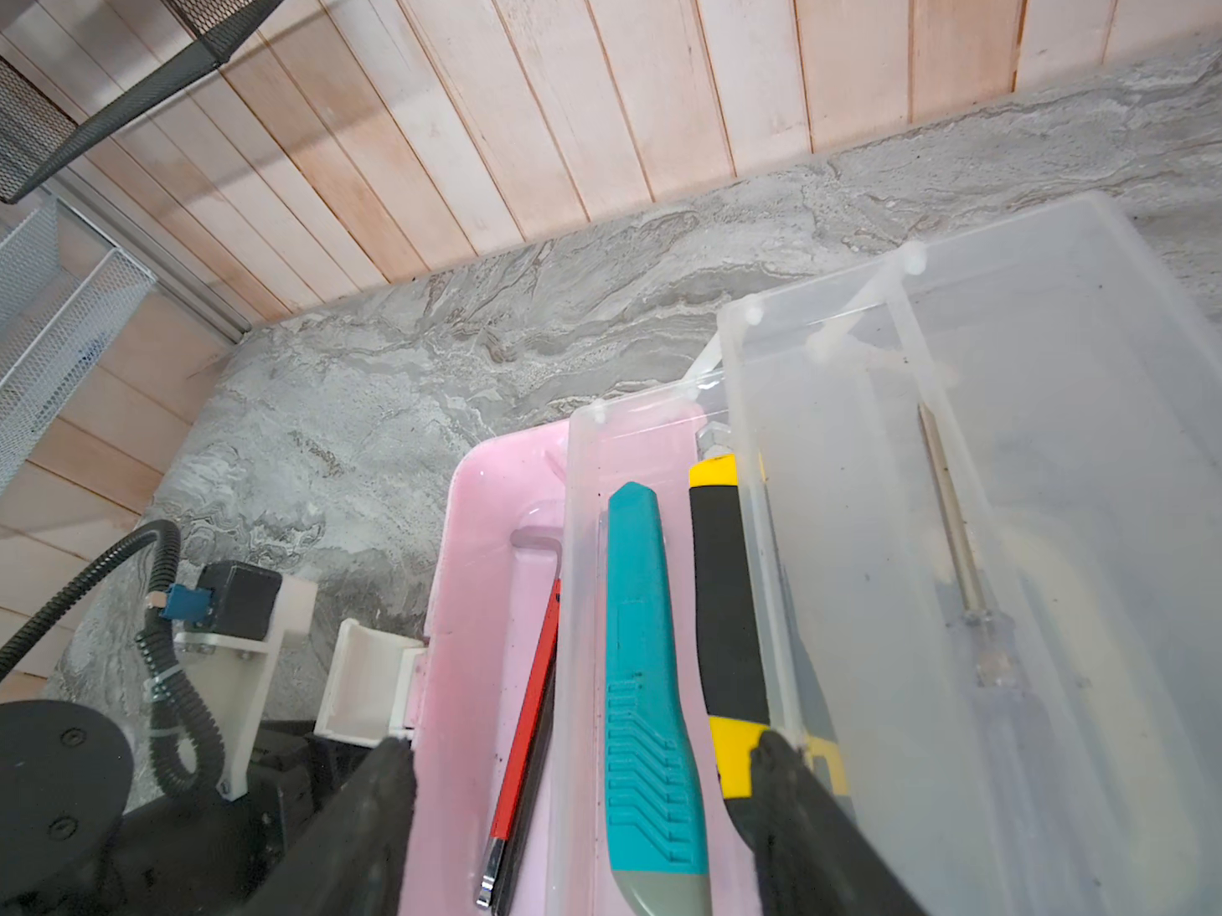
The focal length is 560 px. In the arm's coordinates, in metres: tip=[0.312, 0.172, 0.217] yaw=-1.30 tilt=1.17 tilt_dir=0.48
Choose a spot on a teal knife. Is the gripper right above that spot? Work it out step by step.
Teal knife: at (651, 774)
Spot straight below the gripper: (733, 829)
Offset right in the image ≈ -0.024 m
Offset up in the image ≈ 0.016 m
Image right, in the arm's axes = (cos(yaw), sin(yaw)) = (cos(-1.30), sin(-1.30)) = (0.267, -0.964)
Image up, in the arm's axes = (-sin(yaw), cos(yaw)) = (0.964, 0.267)
Move = offset right · image right + offset up · image up = -0.024 · (0.267, -0.964) + 0.016 · (0.964, 0.267) = (0.009, 0.027) m
Goal = tip + move = (0.312, 0.172) + (0.009, 0.027) = (0.321, 0.199) m
Distance to move = √(0.009² + 0.027²) = 0.028 m
Lined up (within 0.02 m)? 0.028 ≥ 0.02, so no
